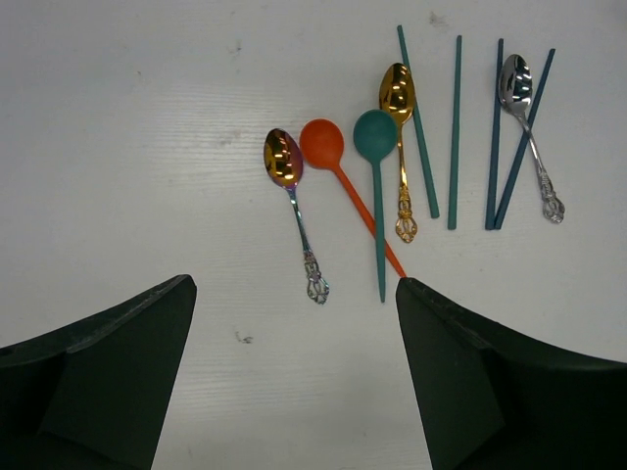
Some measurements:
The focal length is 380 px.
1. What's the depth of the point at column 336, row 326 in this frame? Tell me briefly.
35.9 centimeters from the camera.
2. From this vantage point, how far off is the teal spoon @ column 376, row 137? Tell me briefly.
About 35.0 centimeters from the camera.
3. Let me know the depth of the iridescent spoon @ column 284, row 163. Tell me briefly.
33.8 centimeters, roughly.
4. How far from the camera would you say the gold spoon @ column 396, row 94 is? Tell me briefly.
The depth is 34.4 centimeters.
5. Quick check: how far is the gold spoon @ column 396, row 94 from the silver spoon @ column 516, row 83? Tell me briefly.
approx 11.5 centimeters
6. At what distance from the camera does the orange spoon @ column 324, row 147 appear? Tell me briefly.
It's roughly 34.4 centimeters from the lens.
